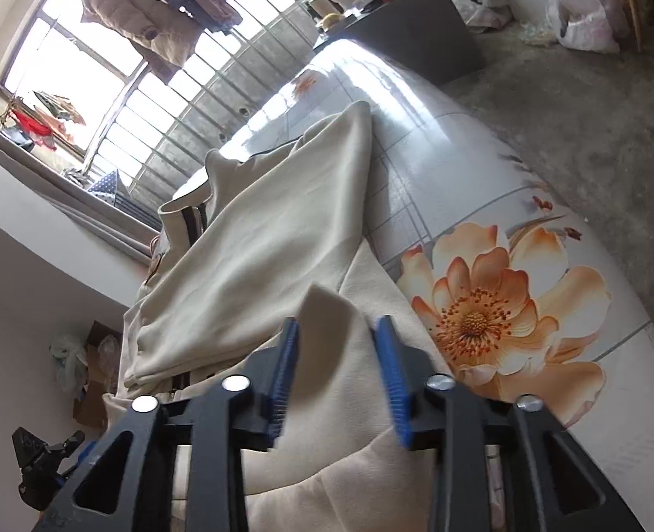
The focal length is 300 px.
**Question:** how far away is the spot at pixel (x=116, y=60) from the camera in this shot
Roughly is fine. Write numbers in words.
**Answer:** Fifty-five inches.

**Question:** How much is the distance from the spot at pixel (x=215, y=103) to the spot at pixel (x=418, y=22)? Roughly is fine. Write numbers in words.
**Answer:** Sixty-one inches.

**Question:** Camera distance of the spot at pixel (x=290, y=237)? Roughly is fine. Write numbers in words.
**Answer:** Eight inches.

**Question:** I'm trying to figure out if the spot at pixel (x=506, y=69) or the spot at pixel (x=304, y=189) is closer to the camera. Which?
**Answer:** The spot at pixel (x=304, y=189).

**Question:** does the spot at pixel (x=418, y=22) exceed 50 inches in distance from the camera
Yes or no?
**Answer:** No.

**Question:** Estimate depth: the spot at pixel (x=215, y=103). Roughly is fine. Write numbers in words.
**Answer:** Seventy-one inches.

